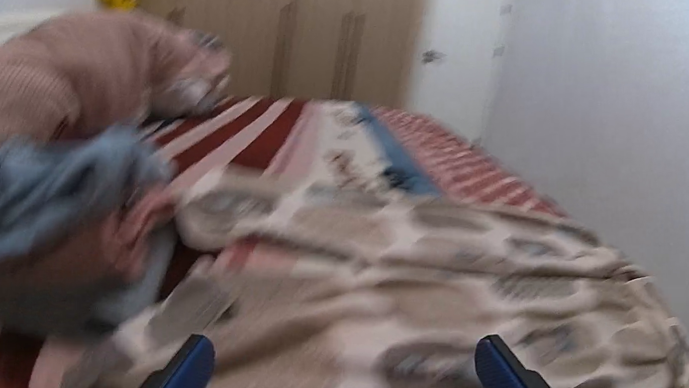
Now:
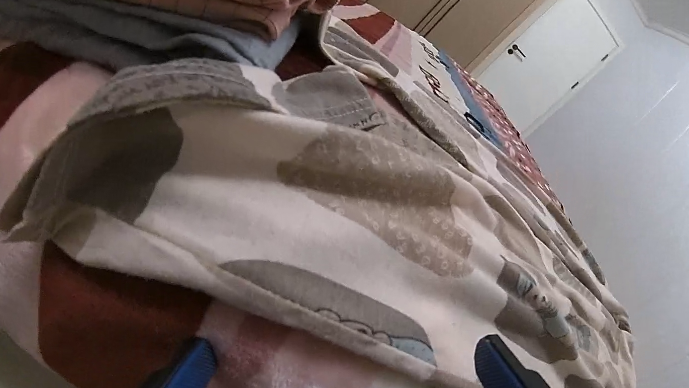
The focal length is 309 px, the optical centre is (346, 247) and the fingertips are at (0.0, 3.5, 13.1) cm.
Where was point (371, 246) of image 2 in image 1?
out of view
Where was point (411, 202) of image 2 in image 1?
[280, 350]
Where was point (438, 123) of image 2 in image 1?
[324, 232]
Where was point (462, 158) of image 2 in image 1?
[353, 251]
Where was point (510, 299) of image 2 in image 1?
out of view
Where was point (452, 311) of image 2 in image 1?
out of view
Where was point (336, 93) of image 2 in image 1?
[197, 294]
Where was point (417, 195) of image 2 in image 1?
[280, 345]
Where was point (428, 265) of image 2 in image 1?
out of view
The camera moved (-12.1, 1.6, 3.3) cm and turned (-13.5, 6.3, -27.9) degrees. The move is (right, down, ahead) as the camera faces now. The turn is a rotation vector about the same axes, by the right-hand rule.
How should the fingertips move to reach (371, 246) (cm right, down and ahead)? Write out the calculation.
In image 1: out of view, so can't triangulate
Depth ≈ 13.0 cm
Right of the camera = (x − centre x) × depth ÷ focal length = (371 − 346) × 13.0 ÷ 309 = 1.1 cm
Down from the camera = (y − centre y) × depth ÷ focal length = (246 − 247) × 13.0 ÷ 309 = 0.0 cm
From the fingertips = (right, down, depth) − fingertips = (1.1, 0.0, 13.0) − (0.0, 3.5, 13.1) = (1.1, -3.5, -0.1) cm
Between the fingers? no
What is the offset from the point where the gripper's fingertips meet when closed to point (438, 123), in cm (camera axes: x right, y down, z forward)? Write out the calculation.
In image 1: (324, 232)
Lens distortion: too large to triangulate
Depth ≈ 28.6 cm
Right of the camera ≈ 9.4 cm
Down from the camera ≈ -12.5 cm
From the fingertips = (right, down, depth) − fingertips = (9.4, -12.5, 28.6) − (0.0, 3.5, 13.1) = (9.4, -16.0, 15.5) cm
Between the fingers? no
